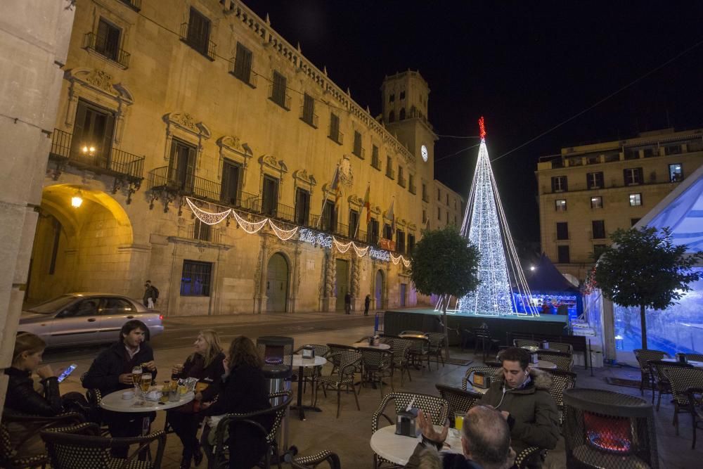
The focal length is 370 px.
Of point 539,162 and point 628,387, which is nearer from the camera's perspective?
point 628,387

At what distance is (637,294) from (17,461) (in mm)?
11230

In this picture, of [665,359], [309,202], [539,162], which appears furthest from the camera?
[539,162]

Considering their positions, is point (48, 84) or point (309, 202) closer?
point (48, 84)

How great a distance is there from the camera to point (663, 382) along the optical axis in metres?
5.88

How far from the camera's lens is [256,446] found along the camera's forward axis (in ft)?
9.86

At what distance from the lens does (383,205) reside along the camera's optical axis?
34.9 m

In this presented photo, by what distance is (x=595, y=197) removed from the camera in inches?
1483

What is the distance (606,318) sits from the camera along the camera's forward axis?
1016cm

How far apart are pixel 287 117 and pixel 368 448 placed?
73.9 feet

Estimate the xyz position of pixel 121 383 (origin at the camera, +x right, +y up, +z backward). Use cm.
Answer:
(-242, -157, -391)

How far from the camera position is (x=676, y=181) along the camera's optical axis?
112 feet

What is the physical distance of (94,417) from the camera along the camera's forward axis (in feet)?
12.4

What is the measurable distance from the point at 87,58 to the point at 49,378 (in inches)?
617

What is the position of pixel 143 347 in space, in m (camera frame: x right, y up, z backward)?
(-2.40, -1.31, -4.28)

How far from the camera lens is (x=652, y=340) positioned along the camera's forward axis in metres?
12.5

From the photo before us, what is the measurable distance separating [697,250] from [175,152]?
19.3m

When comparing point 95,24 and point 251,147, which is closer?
point 95,24

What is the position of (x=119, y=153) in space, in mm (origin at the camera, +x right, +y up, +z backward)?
(-9517, 3312, -15180)

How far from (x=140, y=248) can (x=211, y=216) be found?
11.7ft

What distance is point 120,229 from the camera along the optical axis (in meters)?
15.7

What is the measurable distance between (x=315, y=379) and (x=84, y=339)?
6.31m

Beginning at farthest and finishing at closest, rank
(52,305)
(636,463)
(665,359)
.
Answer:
(52,305), (665,359), (636,463)
